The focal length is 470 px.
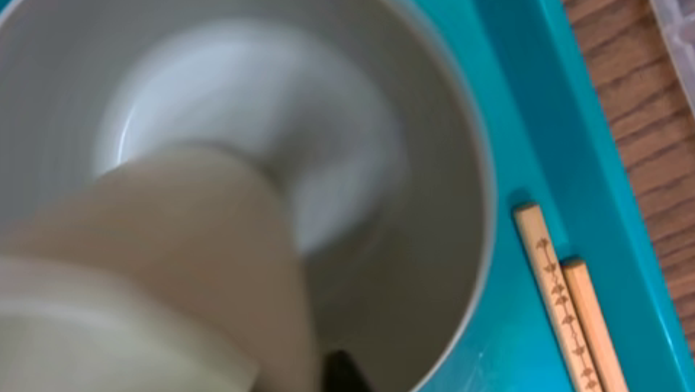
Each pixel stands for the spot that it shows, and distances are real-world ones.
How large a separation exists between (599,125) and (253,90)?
95mm

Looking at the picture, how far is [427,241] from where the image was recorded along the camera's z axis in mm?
132

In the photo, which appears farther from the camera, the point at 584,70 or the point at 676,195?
the point at 676,195

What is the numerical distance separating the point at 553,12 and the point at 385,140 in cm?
5.4

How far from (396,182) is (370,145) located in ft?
0.04

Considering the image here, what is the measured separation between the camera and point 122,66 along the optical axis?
12.5 centimetres

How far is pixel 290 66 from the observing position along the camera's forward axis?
0.13 m

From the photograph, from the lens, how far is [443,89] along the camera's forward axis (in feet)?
0.43

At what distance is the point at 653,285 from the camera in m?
0.14

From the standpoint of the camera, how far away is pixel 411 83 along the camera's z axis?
13.2cm

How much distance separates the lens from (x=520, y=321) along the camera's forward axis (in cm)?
15.5

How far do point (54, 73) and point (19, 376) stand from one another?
72mm

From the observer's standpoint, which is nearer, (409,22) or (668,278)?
(409,22)

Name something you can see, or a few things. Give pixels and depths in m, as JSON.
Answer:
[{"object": "cup", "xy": [415, 260], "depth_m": 0.133}]

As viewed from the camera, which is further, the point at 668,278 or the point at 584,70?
the point at 668,278

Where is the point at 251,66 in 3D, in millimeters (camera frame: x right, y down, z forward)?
(-27, -37, 133)

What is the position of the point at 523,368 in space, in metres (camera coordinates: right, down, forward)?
(0.058, 0.057, 0.159)

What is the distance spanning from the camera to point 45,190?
0.12 metres
